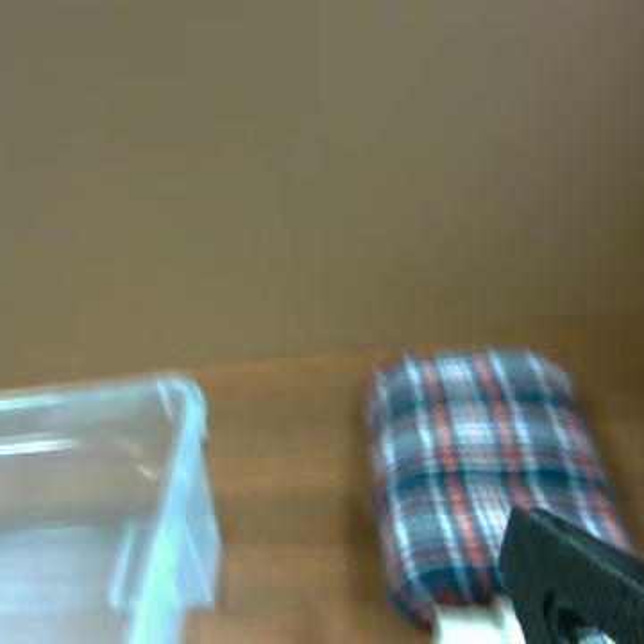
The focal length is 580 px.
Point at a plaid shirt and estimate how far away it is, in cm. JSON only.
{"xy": [483, 449], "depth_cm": 39.2}
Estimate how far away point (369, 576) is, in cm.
39.1
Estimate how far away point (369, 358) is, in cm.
58.5
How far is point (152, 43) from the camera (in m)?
0.456
